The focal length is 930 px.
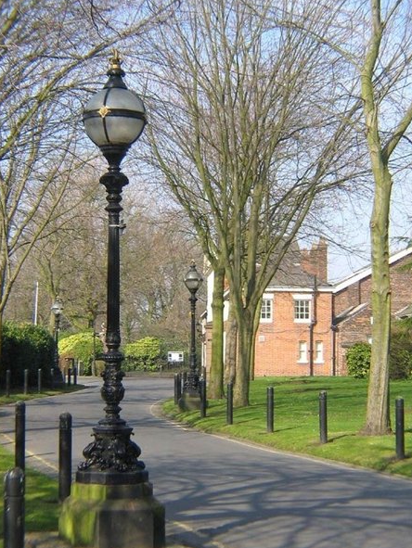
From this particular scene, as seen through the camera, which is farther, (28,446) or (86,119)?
(28,446)

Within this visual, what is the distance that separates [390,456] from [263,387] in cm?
2671

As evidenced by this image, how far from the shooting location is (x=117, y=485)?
8.42 metres

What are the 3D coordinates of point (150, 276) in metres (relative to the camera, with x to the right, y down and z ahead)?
(-4.21, 0.21, 70.79)

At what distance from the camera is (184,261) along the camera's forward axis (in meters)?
70.7

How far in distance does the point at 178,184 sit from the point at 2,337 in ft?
40.5

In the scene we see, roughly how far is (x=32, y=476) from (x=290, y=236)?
17687 millimetres

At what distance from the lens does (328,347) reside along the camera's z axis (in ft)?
206

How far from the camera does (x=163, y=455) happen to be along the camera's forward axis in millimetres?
16046

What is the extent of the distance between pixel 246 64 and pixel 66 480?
1746 centimetres

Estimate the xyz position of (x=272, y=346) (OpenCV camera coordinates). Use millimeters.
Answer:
(4469, 4874, 62505)

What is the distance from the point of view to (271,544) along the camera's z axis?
8.85 m

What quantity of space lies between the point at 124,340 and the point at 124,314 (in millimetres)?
2889

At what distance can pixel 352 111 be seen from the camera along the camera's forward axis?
767 inches

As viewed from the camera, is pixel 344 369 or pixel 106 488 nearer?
pixel 106 488

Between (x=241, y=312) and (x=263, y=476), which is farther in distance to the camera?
(x=241, y=312)

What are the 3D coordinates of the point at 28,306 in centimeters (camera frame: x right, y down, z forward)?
(-1406, 257, 7351)

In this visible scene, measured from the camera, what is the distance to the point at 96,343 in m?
65.8

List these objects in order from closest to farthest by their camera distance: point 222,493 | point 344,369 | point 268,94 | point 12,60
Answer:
point 222,493
point 12,60
point 268,94
point 344,369

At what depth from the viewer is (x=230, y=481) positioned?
42.6 ft

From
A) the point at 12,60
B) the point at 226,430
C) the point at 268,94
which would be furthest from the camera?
the point at 268,94

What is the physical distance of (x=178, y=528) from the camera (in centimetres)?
952

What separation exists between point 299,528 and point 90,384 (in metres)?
43.8
